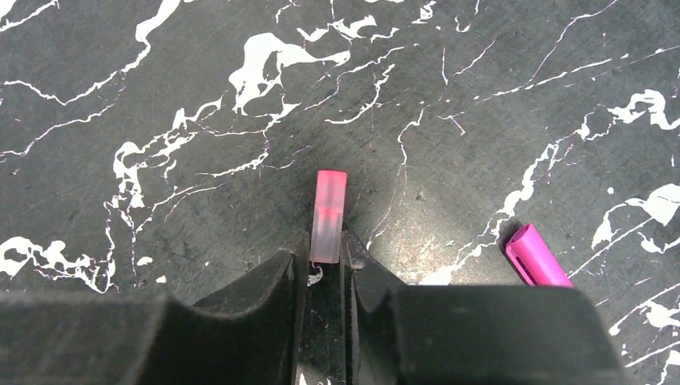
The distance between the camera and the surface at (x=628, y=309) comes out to 0.147 m.
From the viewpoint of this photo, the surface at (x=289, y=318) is 0.095 m away.
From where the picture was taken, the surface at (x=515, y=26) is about 0.157 m away.
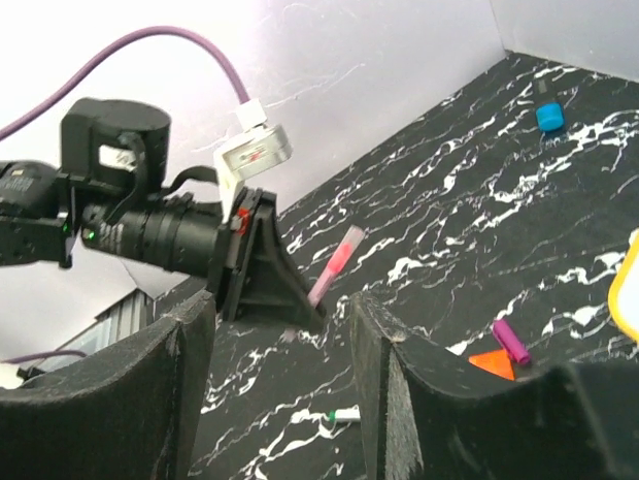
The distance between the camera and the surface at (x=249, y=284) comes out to 0.347 m.
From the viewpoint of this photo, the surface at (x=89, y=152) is 0.303 m away.
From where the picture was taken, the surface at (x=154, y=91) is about 0.617 m away.
